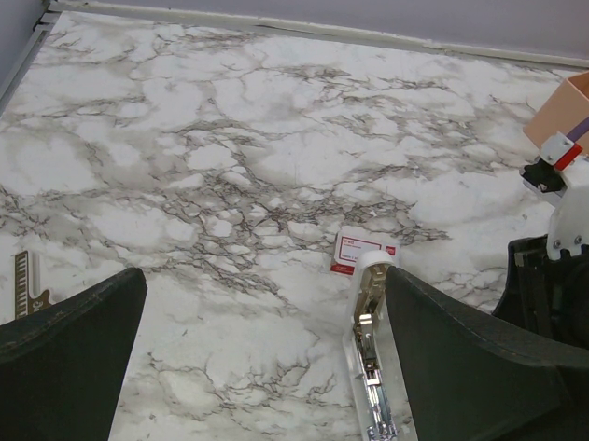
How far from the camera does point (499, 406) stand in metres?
0.074

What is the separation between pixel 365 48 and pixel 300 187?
0.935 feet

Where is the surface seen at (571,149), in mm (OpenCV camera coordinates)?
(178, -45, 262)

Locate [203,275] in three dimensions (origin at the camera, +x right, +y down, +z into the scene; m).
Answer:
(-0.093, 0.056, 0.407)

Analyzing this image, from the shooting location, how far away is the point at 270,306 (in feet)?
1.306

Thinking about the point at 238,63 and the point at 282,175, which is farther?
the point at 238,63

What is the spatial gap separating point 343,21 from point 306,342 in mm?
509

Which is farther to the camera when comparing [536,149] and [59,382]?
[536,149]

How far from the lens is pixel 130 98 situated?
0.518m

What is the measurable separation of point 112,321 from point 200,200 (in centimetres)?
34.3

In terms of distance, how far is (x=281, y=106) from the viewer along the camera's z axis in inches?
21.17

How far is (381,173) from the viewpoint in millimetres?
496

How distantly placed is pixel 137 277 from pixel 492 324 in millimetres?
110

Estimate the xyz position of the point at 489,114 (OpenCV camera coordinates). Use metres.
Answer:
(0.272, -0.148, 0.571)

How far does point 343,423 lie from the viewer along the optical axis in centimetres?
35.1

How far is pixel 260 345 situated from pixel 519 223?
0.334m

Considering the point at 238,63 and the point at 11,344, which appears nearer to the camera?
the point at 11,344

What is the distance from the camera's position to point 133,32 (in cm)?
58.6

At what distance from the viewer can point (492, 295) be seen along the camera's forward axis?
429mm

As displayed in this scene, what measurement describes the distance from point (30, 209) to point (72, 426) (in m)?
0.406

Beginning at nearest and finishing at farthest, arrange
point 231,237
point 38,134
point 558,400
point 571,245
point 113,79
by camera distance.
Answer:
point 558,400 < point 571,245 < point 231,237 < point 38,134 < point 113,79

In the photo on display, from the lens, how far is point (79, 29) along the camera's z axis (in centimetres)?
57.8

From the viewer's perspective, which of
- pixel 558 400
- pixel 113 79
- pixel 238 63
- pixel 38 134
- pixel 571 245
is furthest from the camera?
pixel 238 63
